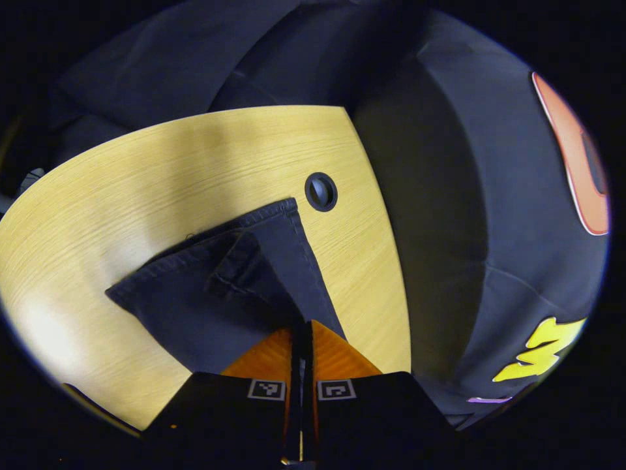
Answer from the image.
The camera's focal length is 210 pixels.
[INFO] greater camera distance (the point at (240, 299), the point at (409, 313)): the point at (409, 313)
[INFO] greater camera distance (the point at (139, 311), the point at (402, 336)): the point at (402, 336)
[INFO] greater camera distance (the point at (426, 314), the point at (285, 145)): the point at (426, 314)
